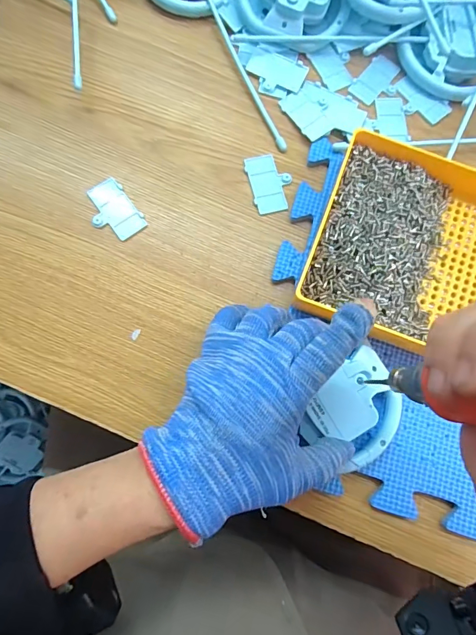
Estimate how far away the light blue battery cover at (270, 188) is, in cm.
34.5
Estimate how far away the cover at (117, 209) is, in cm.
33.4
